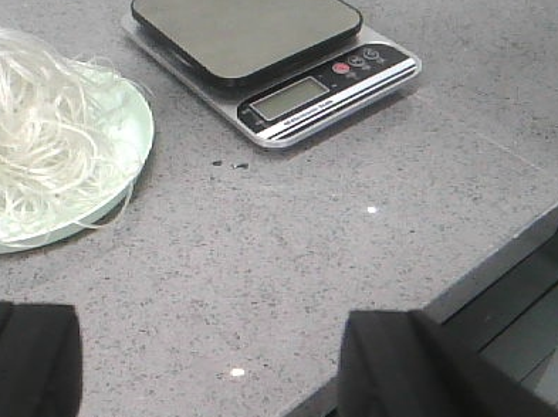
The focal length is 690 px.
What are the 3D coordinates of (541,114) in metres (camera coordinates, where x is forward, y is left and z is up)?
(0.501, -0.180, 0.065)

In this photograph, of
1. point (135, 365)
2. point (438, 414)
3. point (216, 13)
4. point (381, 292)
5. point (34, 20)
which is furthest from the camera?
point (34, 20)

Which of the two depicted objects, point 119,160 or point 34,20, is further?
point 34,20

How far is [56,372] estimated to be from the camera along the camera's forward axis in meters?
0.095

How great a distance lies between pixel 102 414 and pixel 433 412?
27.1cm

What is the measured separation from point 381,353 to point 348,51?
1.421ft

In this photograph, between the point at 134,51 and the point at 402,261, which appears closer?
the point at 402,261

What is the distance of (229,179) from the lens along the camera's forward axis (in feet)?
1.468

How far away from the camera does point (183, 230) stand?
416 mm

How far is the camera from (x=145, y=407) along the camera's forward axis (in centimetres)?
33.5

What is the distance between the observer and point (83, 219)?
15.49 inches

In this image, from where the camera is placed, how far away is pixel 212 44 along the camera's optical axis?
1.614 feet

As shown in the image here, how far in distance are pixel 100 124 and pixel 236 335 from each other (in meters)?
0.182

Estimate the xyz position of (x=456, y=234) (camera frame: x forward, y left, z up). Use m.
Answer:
(0.420, -0.103, -0.015)

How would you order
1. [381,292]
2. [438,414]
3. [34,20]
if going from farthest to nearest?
1. [34,20]
2. [381,292]
3. [438,414]

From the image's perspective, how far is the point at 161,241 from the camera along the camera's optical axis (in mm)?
409

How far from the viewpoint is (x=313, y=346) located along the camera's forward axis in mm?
362

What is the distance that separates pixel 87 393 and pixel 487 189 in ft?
0.880

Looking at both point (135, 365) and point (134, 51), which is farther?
point (134, 51)

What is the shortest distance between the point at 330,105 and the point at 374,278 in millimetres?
134

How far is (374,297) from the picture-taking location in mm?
386

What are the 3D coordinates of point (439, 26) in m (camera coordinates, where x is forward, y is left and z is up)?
(0.582, -0.130, 0.149)

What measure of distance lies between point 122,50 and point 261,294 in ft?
0.881
